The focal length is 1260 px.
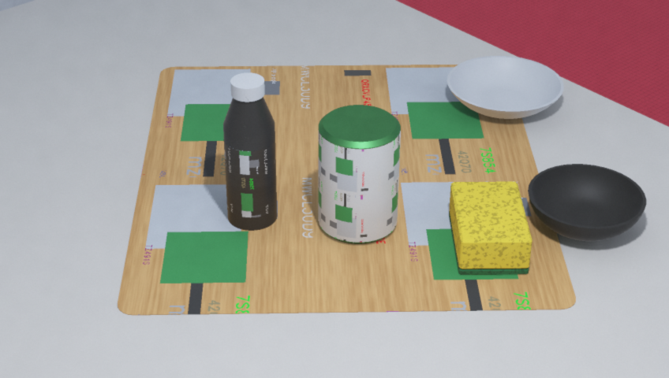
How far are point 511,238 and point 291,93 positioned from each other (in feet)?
1.269

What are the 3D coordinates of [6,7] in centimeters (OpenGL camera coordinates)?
(-41.0, 22.7, -157.6)

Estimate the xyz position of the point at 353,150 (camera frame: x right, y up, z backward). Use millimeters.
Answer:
(16, 34, -1101)

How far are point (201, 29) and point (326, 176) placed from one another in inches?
18.32

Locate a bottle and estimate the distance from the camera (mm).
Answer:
(250, 155), 1132 mm

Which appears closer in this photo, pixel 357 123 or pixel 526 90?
pixel 357 123

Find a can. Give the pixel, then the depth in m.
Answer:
(358, 173), 1.114 m

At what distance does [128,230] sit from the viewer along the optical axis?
3.868ft

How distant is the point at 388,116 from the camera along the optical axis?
1.138 m

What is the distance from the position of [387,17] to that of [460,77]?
205mm

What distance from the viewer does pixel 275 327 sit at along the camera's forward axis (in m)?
1.062

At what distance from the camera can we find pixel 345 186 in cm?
112.4

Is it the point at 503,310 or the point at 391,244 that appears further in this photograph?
the point at 391,244

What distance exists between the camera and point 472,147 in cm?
130.4

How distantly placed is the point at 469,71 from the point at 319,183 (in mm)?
328

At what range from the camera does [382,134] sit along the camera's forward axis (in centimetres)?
111.2

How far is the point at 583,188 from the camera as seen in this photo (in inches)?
47.89

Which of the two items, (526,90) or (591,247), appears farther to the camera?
(526,90)

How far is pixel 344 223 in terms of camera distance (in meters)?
1.146
